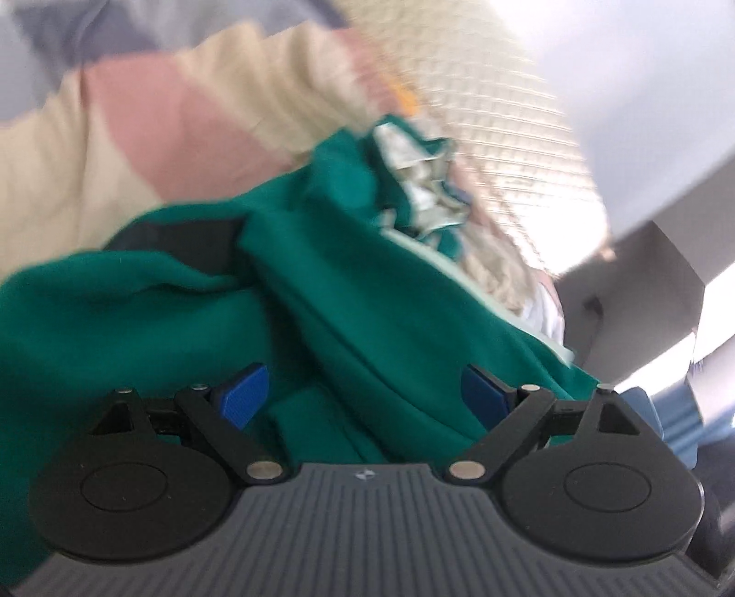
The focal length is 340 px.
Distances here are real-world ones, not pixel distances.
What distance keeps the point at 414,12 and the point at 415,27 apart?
0.049 m

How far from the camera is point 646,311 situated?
1.293 m

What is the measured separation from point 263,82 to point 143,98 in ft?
0.664

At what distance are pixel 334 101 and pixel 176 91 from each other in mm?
313

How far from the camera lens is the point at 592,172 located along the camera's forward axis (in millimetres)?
1113

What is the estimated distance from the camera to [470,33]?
73.2 cm

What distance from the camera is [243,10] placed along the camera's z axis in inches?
14.24

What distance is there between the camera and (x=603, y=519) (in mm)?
38

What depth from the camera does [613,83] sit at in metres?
0.859

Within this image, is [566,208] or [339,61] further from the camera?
[566,208]

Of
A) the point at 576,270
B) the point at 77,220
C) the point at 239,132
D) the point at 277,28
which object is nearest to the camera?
the point at 77,220

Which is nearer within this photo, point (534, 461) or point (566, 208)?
point (534, 461)

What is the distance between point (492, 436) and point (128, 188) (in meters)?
0.231

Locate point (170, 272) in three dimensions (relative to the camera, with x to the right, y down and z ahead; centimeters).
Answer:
(-8.9, -0.8, 13.7)

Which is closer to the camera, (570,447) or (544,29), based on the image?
(570,447)

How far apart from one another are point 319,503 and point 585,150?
4.710ft

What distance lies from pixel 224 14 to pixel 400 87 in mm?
593

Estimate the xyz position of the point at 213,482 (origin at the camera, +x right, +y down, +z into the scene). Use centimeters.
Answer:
(-2.9, 3.6, 5.3)

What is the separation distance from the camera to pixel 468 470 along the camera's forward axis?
6.0 centimetres

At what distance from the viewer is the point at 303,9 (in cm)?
48.0

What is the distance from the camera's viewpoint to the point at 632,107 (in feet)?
2.980

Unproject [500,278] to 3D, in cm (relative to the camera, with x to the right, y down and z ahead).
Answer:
(30.6, -2.6, 75.1)

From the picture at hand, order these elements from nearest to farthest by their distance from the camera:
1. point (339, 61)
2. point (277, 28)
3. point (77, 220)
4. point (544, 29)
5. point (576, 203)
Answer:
1. point (77, 220)
2. point (277, 28)
3. point (339, 61)
4. point (544, 29)
5. point (576, 203)
